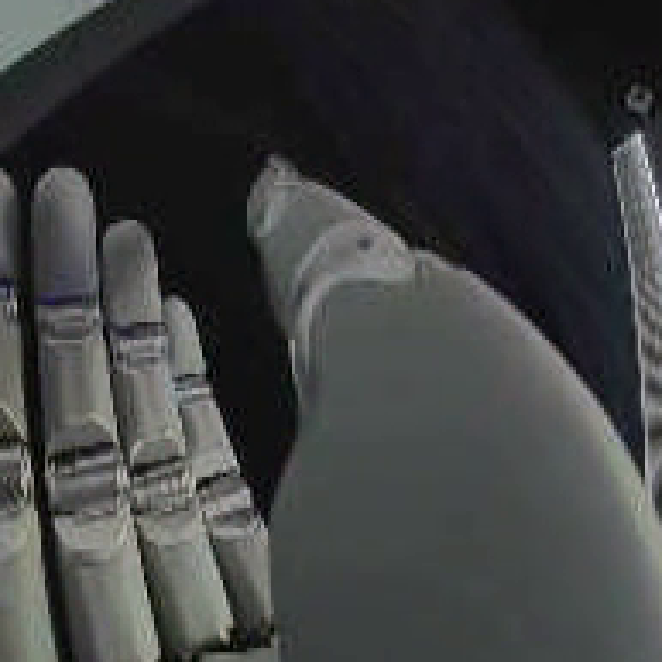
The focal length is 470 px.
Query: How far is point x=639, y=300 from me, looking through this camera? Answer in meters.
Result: 2.09
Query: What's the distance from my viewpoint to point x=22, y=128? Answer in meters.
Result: 0.27
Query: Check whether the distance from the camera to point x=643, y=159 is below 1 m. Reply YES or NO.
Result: NO
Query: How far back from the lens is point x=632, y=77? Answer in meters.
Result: 2.34
